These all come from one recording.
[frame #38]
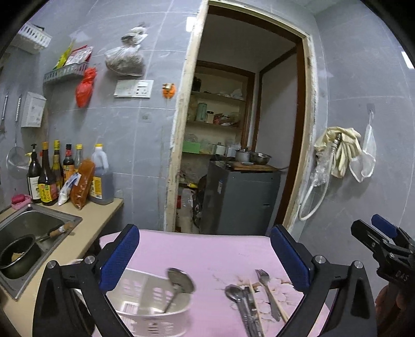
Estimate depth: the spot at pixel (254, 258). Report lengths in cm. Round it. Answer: 42 centimetres.
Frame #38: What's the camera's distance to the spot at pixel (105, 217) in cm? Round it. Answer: 50 centimetres.
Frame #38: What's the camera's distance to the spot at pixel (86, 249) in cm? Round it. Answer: 33 centimetres.
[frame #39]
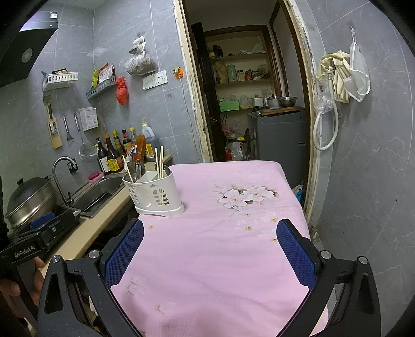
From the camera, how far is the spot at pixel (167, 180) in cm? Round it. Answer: 42 centimetres.
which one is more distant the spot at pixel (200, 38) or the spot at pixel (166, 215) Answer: The spot at pixel (200, 38).
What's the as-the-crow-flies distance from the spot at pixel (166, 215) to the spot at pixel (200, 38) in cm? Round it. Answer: 182 centimetres.
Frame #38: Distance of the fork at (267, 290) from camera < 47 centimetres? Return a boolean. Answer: True
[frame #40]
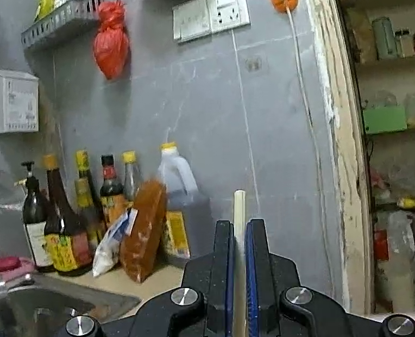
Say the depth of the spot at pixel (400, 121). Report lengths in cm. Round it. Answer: 149 centimetres.
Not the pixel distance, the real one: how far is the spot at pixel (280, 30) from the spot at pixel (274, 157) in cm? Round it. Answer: 25 centimetres.
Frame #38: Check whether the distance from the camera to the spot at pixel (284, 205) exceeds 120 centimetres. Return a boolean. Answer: False
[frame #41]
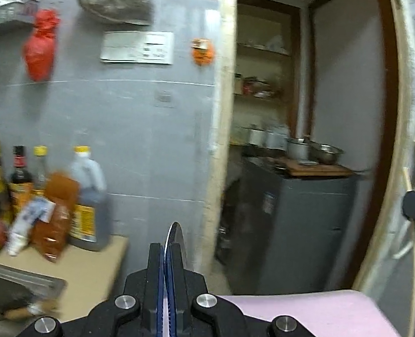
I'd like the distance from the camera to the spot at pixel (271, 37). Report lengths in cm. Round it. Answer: 191 centimetres.
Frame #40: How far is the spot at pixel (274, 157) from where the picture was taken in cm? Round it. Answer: 64 centimetres.
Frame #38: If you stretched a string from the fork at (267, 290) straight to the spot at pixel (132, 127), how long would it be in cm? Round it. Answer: 75 centimetres.
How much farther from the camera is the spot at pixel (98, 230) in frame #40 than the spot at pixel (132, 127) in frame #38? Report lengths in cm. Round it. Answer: 15 centimetres.
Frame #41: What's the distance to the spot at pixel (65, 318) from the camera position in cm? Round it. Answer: 34 centimetres.
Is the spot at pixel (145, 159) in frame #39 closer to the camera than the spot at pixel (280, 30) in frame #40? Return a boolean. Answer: False
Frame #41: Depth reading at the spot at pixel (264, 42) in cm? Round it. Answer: 191 centimetres.
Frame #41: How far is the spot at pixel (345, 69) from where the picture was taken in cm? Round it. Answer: 133 centimetres.
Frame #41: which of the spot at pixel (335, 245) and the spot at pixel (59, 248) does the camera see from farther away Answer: The spot at pixel (335, 245).
